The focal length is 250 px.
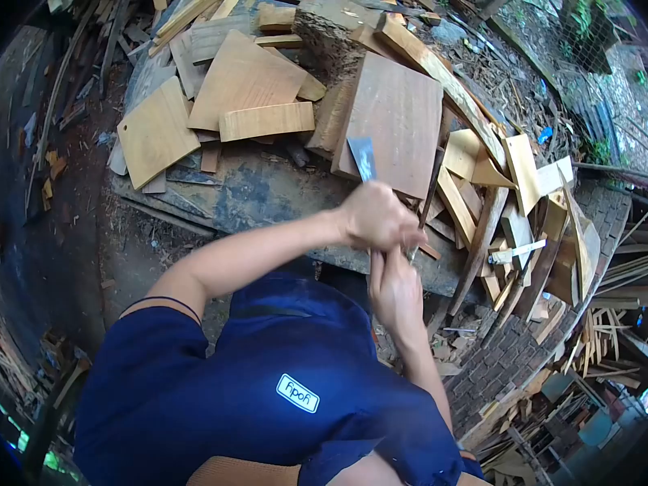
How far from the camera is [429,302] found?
4.826 feet

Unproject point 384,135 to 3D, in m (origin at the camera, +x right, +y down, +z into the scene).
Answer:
(0.095, -0.171, 0.361)

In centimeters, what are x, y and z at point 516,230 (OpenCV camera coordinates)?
(59.0, -4.0, 59.6)

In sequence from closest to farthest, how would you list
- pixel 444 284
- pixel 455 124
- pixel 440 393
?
pixel 440 393, pixel 455 124, pixel 444 284

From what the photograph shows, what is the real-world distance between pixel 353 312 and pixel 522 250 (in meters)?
0.616

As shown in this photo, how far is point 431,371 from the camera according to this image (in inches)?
11.61

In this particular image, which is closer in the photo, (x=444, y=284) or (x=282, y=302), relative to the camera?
(x=282, y=302)

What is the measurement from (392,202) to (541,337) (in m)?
1.440

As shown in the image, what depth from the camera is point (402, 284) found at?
0.308 meters

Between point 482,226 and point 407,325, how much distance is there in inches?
18.90

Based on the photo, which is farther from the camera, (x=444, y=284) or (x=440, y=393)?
(x=444, y=284)

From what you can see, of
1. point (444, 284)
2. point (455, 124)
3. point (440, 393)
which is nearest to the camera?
point (440, 393)

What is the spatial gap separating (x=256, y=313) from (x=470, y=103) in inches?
23.29

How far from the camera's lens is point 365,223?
0.315 meters

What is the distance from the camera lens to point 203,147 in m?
0.485

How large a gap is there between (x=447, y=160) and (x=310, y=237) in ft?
1.545

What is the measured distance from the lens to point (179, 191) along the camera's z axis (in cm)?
52.3

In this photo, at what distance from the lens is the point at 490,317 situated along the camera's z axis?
1732mm

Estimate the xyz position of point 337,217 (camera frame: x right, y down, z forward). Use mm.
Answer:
(18, -34, 330)

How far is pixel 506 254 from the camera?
571mm

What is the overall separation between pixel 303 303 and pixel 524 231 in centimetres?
75.6

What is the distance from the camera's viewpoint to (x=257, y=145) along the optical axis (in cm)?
53.4

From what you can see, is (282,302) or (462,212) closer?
(282,302)
